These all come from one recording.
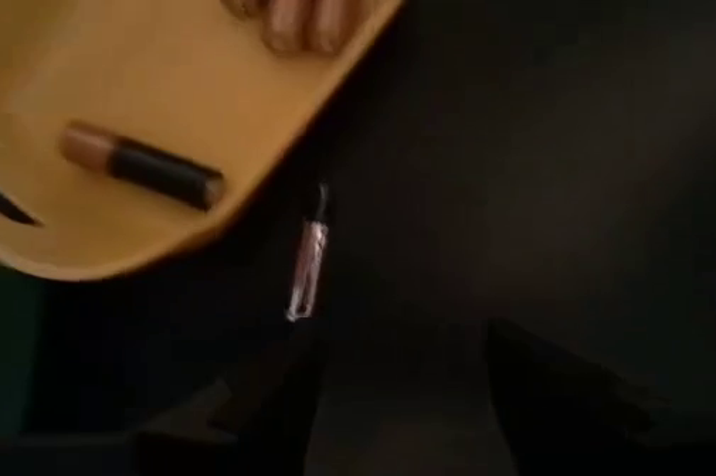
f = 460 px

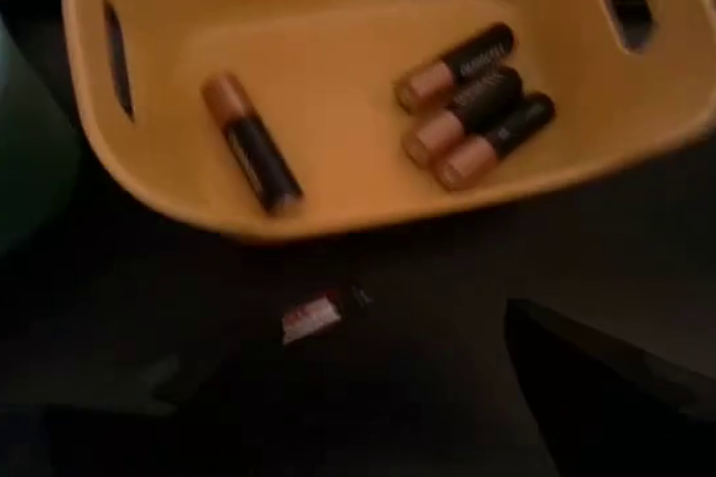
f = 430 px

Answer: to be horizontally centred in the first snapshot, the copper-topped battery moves right.
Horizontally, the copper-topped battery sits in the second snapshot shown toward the right.
